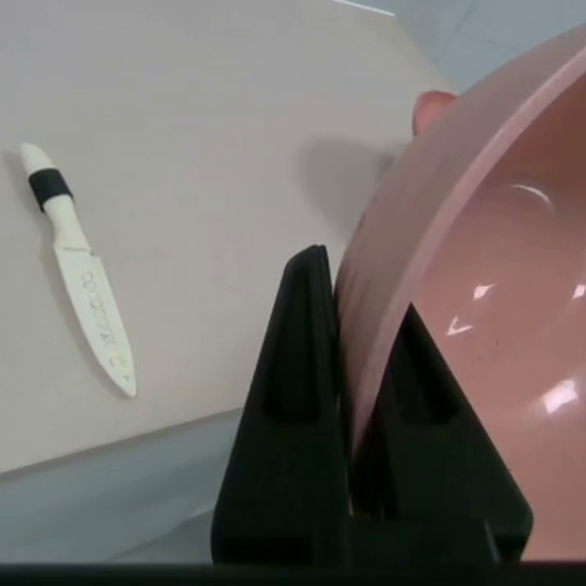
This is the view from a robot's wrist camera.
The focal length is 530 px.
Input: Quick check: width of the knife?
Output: 2.6 cm
